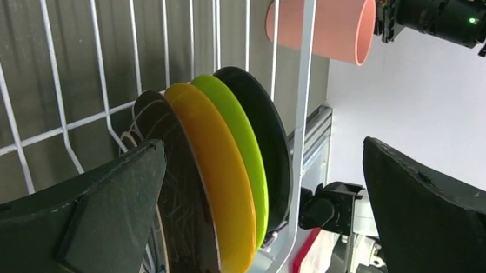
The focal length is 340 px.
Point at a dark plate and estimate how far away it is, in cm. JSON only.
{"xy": [258, 106], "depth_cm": 25.6}
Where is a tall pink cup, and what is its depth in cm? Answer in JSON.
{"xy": [345, 18], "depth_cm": 39.6}
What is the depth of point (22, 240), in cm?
6.3
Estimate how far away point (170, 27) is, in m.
0.306
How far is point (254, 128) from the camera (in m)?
0.253
